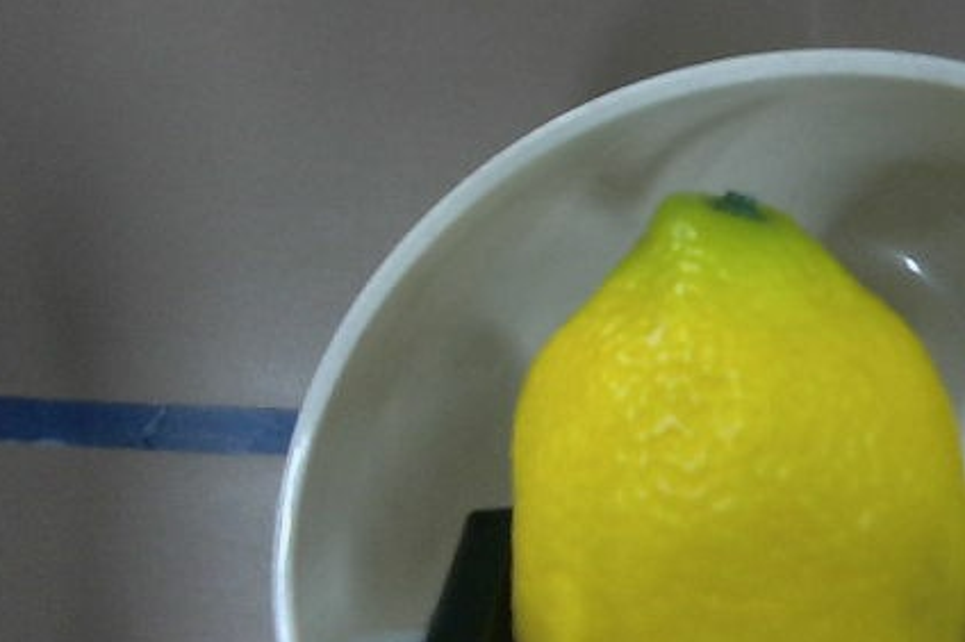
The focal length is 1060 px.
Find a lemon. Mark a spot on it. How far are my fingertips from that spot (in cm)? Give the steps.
Where the fingertips would meet: pixel (722, 558), depth ≈ 16.0 cm
Lemon: pixel (743, 508), depth ≈ 13.5 cm
Ahead = object depth - fingertip depth = 13.5 - 16.0 = -2.5 cm
Right of the fingertips ≈ 0.1 cm
Down from the fingertips ≈ -1.6 cm
Distance = √(ahead² + right² + down²) = √((-2.5)² + 0.1² + (-1.6)²) = 3.0 cm
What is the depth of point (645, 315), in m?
0.14
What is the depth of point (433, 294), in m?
0.16
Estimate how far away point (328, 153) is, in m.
0.21
